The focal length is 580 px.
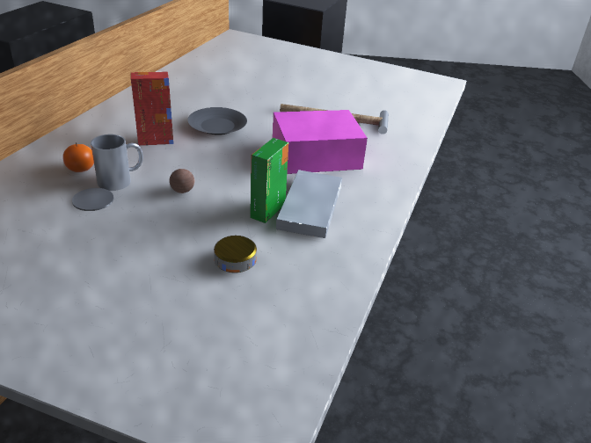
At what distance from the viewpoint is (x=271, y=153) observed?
1.222 m

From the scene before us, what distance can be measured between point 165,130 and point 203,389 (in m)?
0.807

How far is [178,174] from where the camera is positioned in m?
1.338

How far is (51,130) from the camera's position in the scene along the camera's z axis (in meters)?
1.582

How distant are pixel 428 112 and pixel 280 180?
0.746 meters

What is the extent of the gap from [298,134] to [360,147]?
6.36 inches

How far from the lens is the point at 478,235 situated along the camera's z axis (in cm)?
247.7

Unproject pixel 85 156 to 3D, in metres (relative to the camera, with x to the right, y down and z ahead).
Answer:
(-0.489, -0.151, 1.386)

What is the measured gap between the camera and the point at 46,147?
1504 millimetres

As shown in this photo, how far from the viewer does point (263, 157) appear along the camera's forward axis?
1205 millimetres

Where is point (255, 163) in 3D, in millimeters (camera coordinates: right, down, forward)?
(-83, -123, 1218)

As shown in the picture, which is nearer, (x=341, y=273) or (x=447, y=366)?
(x=341, y=273)

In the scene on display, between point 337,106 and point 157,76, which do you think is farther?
point 337,106

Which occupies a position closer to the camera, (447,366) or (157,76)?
(157,76)

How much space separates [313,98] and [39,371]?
1198 mm

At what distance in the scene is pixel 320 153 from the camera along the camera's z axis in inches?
57.27

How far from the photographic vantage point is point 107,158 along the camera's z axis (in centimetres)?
131.4
